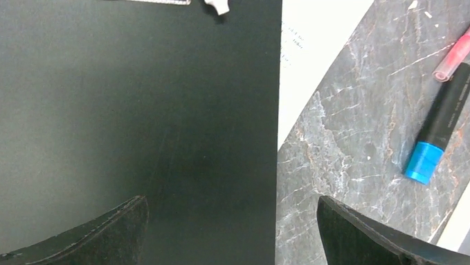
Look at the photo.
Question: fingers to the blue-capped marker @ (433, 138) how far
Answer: 20.3 centimetres, roughly.

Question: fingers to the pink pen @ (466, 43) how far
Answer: 24.4 centimetres, roughly.

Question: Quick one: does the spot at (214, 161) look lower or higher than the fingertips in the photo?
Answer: The spot at (214, 161) is higher in the photo.

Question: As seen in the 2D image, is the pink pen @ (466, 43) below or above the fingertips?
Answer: In the 2D image, the pink pen @ (466, 43) is above the fingertips.

